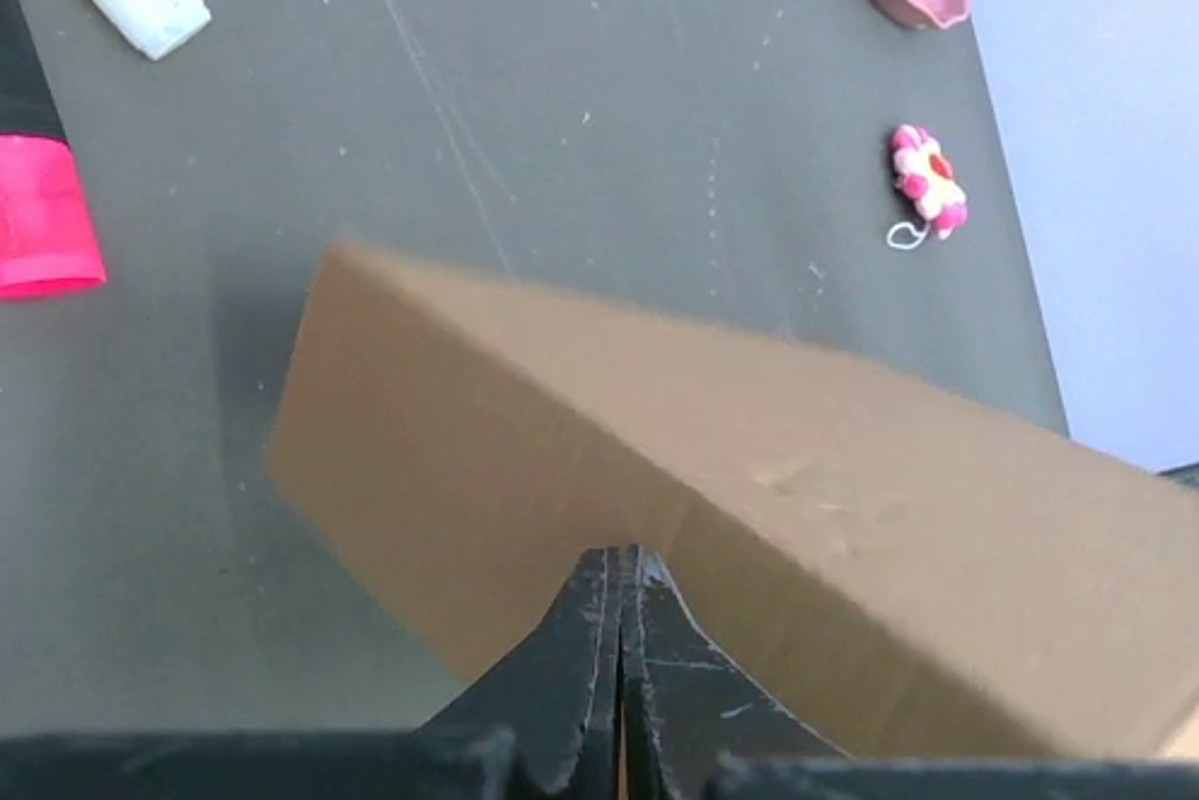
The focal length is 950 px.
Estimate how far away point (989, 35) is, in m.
0.762
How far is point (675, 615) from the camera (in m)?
0.113
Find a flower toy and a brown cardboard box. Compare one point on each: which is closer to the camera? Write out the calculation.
Flower toy: at (924, 170), depth ≈ 55.7 cm
Brown cardboard box: at (934, 574), depth ≈ 14.3 cm
Depths: 14.3 < 55.7
Closer: brown cardboard box
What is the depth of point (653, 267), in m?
0.384
